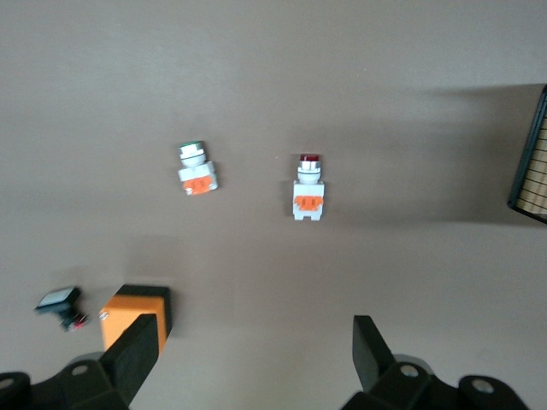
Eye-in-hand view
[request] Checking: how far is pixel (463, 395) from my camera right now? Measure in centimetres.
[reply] about 9.4 centimeters
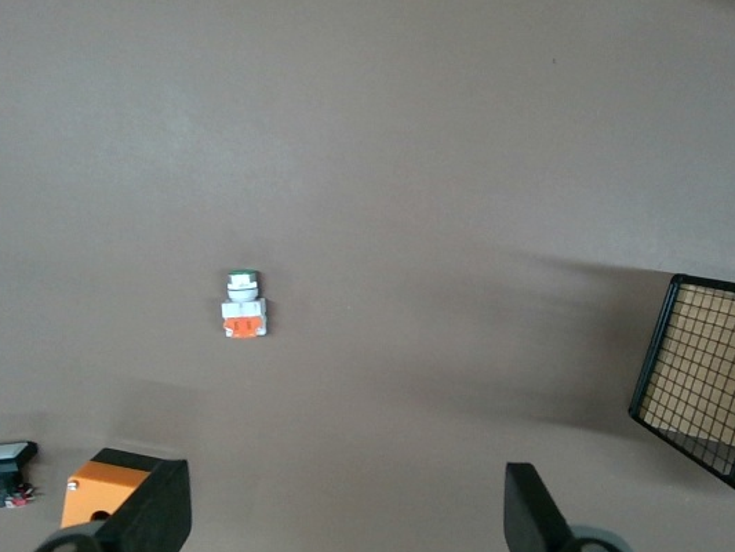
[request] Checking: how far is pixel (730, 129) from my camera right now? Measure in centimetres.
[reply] about 52.6 centimeters
